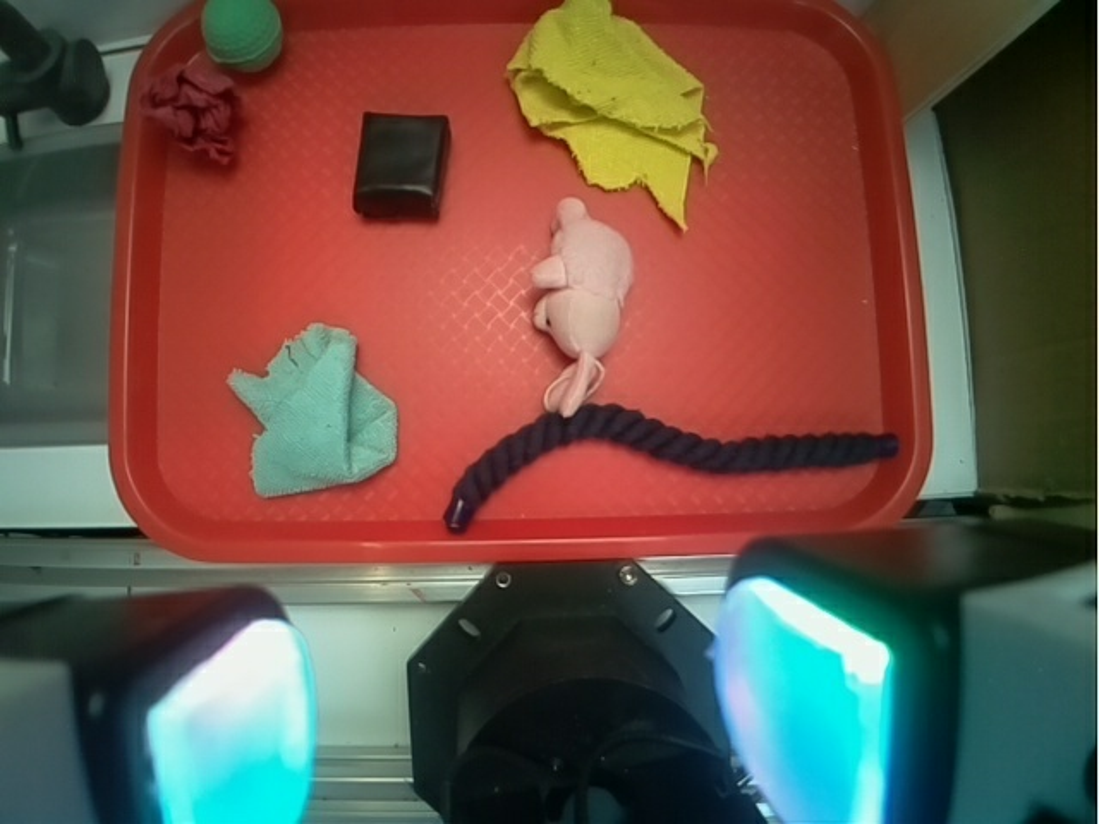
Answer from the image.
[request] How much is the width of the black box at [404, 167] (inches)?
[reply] 1.6 inches
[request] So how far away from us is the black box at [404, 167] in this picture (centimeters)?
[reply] 25.9 centimeters
